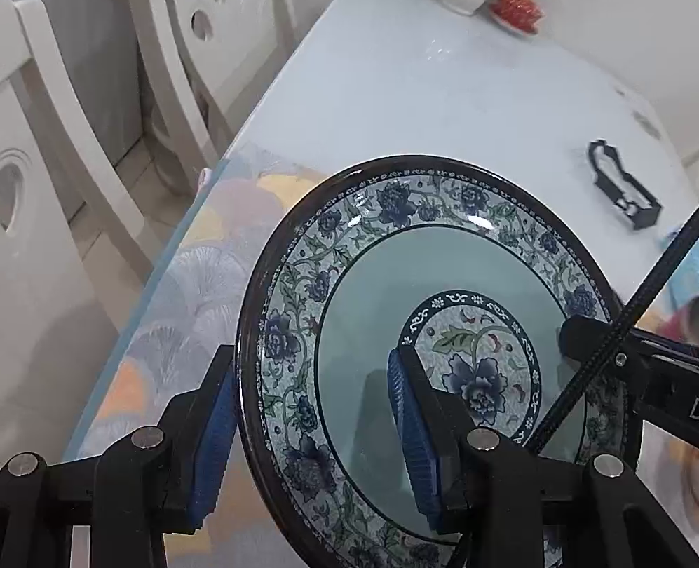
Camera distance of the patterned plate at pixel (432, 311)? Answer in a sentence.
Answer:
The camera's distance to the patterned plate at pixel (432, 311) comes out to 6.2 in.
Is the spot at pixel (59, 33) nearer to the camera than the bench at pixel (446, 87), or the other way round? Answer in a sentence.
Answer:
Of the bench at pixel (446, 87) and the spot at pixel (59, 33), the shallower in depth is the bench at pixel (446, 87).
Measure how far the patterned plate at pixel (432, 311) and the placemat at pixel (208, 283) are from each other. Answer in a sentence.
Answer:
From the patterned plate at pixel (432, 311) to the placemat at pixel (208, 283) it is 6.8 in.
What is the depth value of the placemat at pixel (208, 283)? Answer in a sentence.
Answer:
From where the picture was taken, the placemat at pixel (208, 283) is about 10.9 in away.
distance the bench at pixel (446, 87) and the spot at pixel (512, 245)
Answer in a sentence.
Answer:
distance from the bench at pixel (446, 87) to the spot at pixel (512, 245) is roughly 16.5 in
